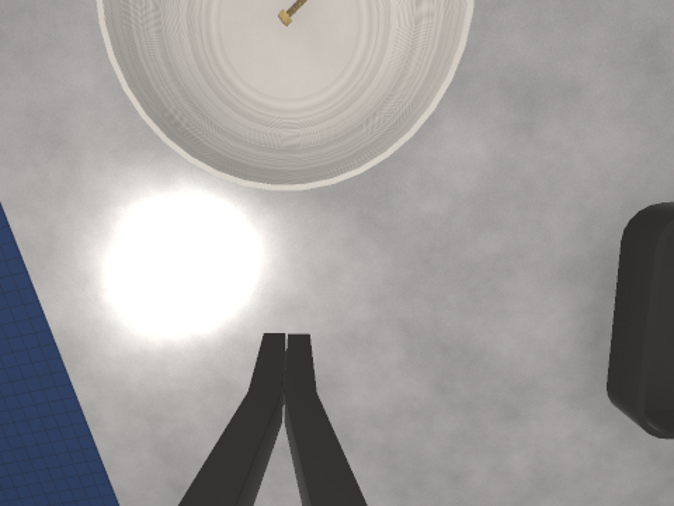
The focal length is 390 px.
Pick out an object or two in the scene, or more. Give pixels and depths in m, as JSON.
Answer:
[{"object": "bolt", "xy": [289, 13], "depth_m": 0.213}, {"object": "bowl", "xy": [285, 80], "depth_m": 0.225}]

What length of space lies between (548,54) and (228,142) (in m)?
0.190

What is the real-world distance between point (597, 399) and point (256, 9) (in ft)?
1.096

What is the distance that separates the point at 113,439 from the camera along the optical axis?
276 millimetres

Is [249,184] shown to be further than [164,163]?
No

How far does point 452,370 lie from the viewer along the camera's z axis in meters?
0.274

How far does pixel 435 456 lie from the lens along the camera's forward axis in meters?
0.288

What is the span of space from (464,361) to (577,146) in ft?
0.499

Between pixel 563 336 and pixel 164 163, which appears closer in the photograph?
pixel 164 163

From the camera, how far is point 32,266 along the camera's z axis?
24.6 centimetres

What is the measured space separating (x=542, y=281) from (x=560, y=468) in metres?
0.143

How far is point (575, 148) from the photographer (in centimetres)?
24.5

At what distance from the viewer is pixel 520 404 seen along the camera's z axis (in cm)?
28.1

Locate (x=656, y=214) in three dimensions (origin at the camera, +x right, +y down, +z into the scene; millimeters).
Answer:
(185, -23, 242)

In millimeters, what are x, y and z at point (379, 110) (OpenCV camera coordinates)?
(23, -79, 218)

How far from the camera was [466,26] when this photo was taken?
0.191 metres

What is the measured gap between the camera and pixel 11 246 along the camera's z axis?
1.057 m
